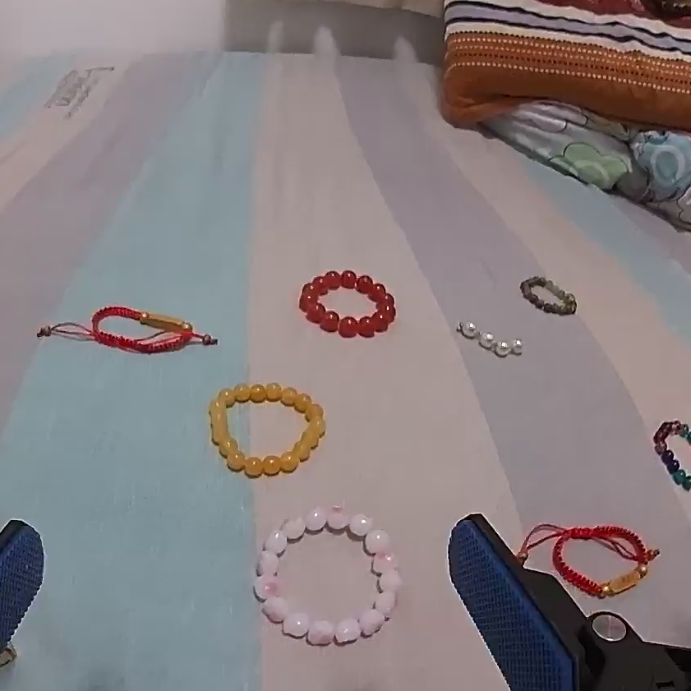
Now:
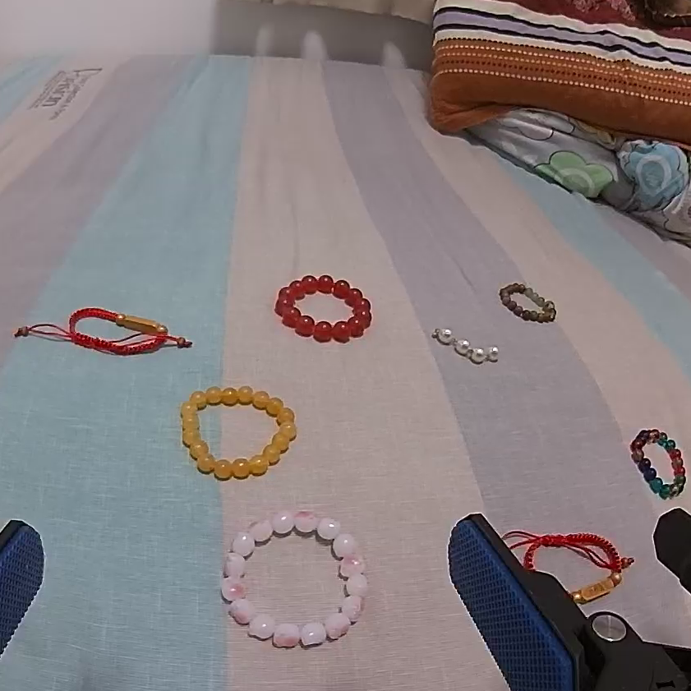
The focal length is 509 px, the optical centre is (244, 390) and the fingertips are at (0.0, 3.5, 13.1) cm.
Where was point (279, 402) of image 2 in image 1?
[308, 398]
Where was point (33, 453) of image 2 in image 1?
[60, 454]
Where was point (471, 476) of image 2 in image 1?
[499, 469]
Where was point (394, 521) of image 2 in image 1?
[425, 516]
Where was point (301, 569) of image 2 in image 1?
[334, 566]
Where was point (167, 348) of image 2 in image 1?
[192, 346]
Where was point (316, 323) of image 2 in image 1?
[341, 318]
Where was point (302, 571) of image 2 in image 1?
[335, 568]
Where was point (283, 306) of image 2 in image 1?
[308, 301]
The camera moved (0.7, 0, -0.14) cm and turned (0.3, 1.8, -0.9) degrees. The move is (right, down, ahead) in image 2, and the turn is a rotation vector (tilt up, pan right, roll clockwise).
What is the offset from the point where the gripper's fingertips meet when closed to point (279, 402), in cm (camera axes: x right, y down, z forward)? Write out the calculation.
Match in image 1: (308, 398)
Lens distortion: too large to triangulate
Depth ≈ 30.7 cm
Right of the camera = (x - centre x) · depth / focal length = (279 - 244) · 30.7 / 509 = 2.1 cm
Down from the camera = (y - centre y) · depth / focal length = (402 - 390) · 30.7 / 509 = 0.7 cm
Offset = (right, down, depth) - fingertips = (2.1, 0.7, 30.7) - (0.0, 3.5, 13.1) = (2.1, -2.8, 17.6) cm
Would closing now pinch that exact spot? no
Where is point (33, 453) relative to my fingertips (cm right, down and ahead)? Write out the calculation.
Match in image 1: (60, 454)
Lens distortion: too large to triangulate
Depth ≈ 27.9 cm
Right of the camera ≈ -12.4 cm
Down from the camera ≈ 3.7 cm
Offset = (right, down, depth) - fingertips = (-12.4, 3.7, 27.9) - (0.0, 3.5, 13.1) = (-12.4, 0.2, 14.8) cm
Would closing now pinch that exact spot? no
